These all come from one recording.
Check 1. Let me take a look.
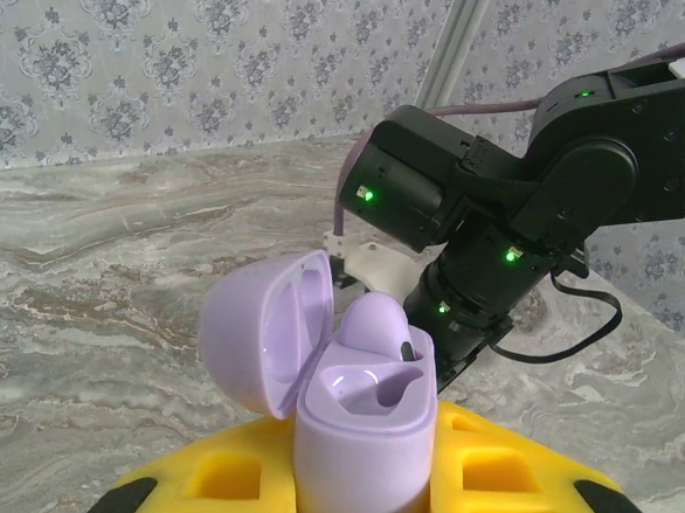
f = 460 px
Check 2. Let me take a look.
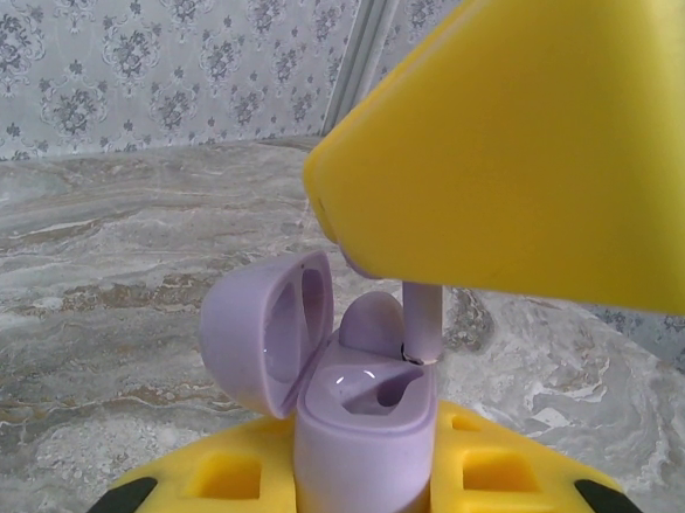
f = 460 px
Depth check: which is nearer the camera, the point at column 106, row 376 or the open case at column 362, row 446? Of the point at column 106, row 376 and the open case at column 362, row 446, the shallower in depth is the open case at column 362, row 446.
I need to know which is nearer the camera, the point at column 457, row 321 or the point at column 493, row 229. Of the point at column 457, row 321 and the point at column 493, row 229, nearest the camera position is the point at column 493, row 229.
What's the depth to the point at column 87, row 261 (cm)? The distance between the lens and the point at column 87, row 261 is 36.8cm.
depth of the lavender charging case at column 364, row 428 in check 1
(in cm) Measured from the camera, the lavender charging case at column 364, row 428 in check 1 is 5.7cm away.
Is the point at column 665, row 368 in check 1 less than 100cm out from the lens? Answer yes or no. Yes.
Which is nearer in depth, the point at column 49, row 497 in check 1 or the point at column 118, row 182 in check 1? Between the point at column 49, row 497 in check 1 and the point at column 118, row 182 in check 1, the lens is nearest to the point at column 49, row 497 in check 1.
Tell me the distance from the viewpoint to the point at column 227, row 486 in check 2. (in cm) The distance from the camera to the point at column 227, row 486 in check 2 is 6.8cm.
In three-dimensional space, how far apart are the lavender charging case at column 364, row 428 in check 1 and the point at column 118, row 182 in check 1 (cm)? A string stretched from the lavender charging case at column 364, row 428 in check 1 to the point at column 118, row 182 in check 1 would measure 52.7cm.
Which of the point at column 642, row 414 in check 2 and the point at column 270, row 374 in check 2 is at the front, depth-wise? Between the point at column 642, row 414 in check 2 and the point at column 270, row 374 in check 2, the one closer to the camera is the point at column 270, row 374 in check 2.
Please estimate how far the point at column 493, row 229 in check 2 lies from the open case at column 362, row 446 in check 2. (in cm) The vector from the point at column 493, row 229 in check 2 to the open case at column 362, row 446 in check 2 has a length of 3.2cm.
